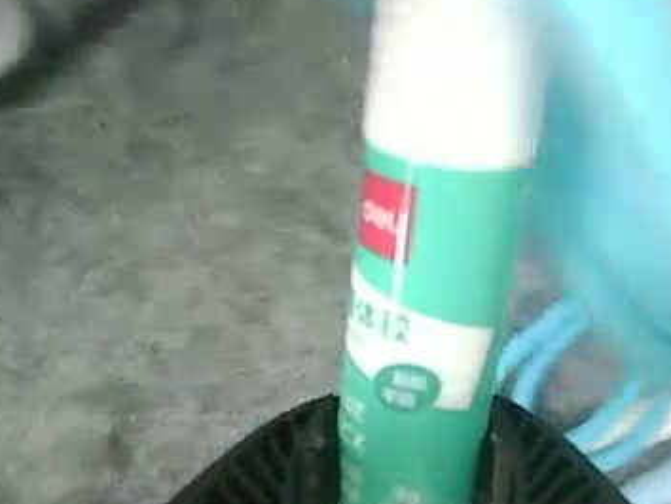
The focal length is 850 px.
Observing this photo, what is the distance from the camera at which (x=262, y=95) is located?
8.25 inches

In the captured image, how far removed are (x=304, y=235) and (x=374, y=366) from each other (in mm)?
104

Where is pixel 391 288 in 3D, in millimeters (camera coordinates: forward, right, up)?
(116, 7, -5)

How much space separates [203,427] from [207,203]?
6.2 centimetres

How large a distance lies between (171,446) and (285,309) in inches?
2.05

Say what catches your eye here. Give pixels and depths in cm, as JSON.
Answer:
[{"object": "glue stick", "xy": [425, 347], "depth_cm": 11.4}]

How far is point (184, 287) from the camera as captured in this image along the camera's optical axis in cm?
22.6

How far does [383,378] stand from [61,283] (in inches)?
5.42

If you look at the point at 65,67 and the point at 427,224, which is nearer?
the point at 427,224

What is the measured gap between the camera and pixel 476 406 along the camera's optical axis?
11.8cm

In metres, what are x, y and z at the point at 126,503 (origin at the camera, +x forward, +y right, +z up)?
(0.248, -0.058, -0.070)

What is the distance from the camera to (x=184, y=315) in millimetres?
229

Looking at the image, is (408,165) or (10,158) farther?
(10,158)

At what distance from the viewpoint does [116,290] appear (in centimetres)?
22.9

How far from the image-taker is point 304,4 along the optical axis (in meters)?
0.203

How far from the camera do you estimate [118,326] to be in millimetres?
232

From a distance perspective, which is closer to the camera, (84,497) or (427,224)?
(427,224)

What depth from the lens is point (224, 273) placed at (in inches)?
8.81
